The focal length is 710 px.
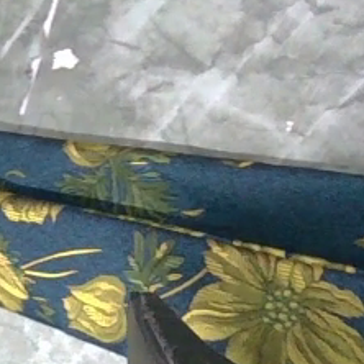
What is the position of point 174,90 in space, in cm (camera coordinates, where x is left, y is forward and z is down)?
(0.3, 18.7, -2.3)

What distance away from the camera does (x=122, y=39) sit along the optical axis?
0.193 metres

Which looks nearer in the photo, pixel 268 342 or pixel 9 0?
pixel 268 342

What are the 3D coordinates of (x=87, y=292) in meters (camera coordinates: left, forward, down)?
(0.025, 0.184, 0.029)

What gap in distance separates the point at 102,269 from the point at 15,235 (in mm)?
28

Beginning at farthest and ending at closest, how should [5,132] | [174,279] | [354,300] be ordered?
[5,132] → [174,279] → [354,300]

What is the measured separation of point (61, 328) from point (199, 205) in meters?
0.052

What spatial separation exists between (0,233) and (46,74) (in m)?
0.048

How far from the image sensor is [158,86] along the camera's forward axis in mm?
189

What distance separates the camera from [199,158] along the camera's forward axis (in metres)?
0.179

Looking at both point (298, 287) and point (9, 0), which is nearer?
point (298, 287)

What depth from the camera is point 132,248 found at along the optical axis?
0.177m

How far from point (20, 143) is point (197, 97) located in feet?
0.173

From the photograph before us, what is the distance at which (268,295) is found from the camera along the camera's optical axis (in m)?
0.161

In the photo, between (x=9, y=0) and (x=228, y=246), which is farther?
(x=9, y=0)

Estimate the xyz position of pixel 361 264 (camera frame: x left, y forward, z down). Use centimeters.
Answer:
(-3.9, 16.3, 1.8)

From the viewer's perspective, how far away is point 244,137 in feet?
0.588

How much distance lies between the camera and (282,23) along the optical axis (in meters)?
0.175

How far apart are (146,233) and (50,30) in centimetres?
6.9

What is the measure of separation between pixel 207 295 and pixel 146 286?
0.053 ft

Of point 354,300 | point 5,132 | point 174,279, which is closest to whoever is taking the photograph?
point 354,300

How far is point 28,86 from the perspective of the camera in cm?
20.7

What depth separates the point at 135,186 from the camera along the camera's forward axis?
0.185 meters
